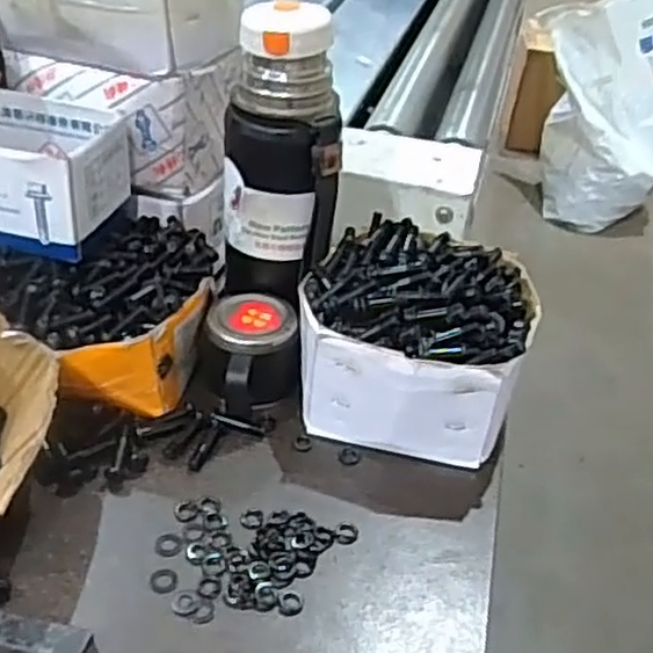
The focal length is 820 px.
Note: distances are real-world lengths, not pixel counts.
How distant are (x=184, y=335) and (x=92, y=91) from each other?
17.9 cm

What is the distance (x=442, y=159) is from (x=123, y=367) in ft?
1.255

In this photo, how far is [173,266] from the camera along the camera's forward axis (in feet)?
1.819

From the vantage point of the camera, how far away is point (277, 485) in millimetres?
494

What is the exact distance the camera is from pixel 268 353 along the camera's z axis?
1.767 ft

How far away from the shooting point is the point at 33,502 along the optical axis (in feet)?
1.541

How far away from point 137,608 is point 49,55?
14.84 inches

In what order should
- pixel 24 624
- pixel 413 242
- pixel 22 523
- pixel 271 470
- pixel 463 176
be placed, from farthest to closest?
pixel 463 176, pixel 413 242, pixel 271 470, pixel 22 523, pixel 24 624

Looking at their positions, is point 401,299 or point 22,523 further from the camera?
point 401,299

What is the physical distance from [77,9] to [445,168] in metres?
0.339

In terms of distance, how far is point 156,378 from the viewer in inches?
20.61

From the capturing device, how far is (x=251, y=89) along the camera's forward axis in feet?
1.713

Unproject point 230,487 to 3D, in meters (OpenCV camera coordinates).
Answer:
(-0.059, 0.100, 0.491)

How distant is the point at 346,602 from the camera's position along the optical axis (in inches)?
16.96

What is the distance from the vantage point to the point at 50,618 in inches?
15.85

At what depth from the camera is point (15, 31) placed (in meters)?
0.568

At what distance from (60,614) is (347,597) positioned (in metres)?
0.152

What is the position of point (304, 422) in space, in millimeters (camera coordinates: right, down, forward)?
(-15, 66, 541)

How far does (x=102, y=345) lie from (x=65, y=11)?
217 mm

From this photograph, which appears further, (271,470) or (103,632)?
(271,470)

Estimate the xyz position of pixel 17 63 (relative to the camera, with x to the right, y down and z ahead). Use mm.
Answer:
(-212, -177, 580)

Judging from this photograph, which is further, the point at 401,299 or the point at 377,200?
the point at 377,200

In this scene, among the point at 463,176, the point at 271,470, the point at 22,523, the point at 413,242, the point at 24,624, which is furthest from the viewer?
the point at 463,176
